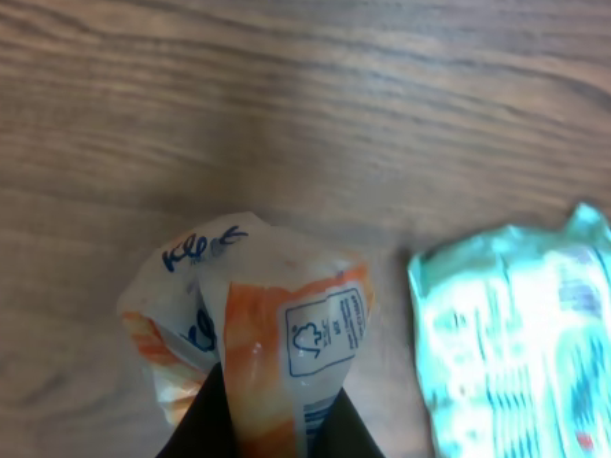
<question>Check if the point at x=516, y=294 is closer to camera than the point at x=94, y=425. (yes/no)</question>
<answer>yes</answer>
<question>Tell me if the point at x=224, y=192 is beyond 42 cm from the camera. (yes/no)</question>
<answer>no</answer>
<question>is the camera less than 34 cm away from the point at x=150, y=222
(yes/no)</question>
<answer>yes</answer>
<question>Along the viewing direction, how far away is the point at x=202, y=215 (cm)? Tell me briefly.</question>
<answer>The range from the camera to the point at x=202, y=215 is 18.1 cm.</answer>
